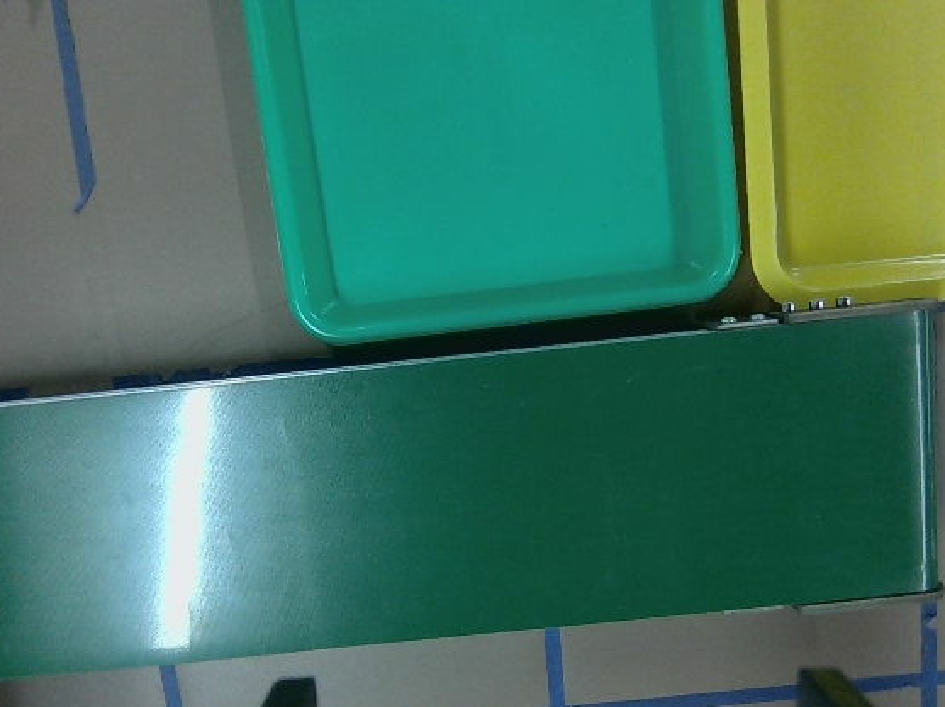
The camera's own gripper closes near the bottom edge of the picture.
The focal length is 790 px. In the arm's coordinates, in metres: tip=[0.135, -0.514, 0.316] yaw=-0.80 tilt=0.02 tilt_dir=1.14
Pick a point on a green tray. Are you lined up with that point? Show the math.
Green tray: pixel (508, 161)
Spot straight below the gripper: (521, 472)
Error right in the picture ~ -0.003 m
Error up in the picture ~ 0.170 m
Picture right, in the arm's axes = (cos(yaw), sin(yaw)) = (cos(-0.80), sin(-0.80)) = (0.697, -0.717)
Picture up, in the arm's axes = (-sin(yaw), cos(yaw)) = (0.717, 0.697)
Move = error right * picture right + error up * picture up = -0.003 * (0.697, -0.717) + 0.170 * (0.717, 0.697) = (0.120, 0.121) m
Goal = tip + move = (0.135, -0.514) + (0.120, 0.121) = (0.255, -0.393) m
Length of the move = sqrt(0.120**2 + 0.121**2) = 0.170 m
Lined up (within 0.02 m)? 0.170 >= 0.02, so no
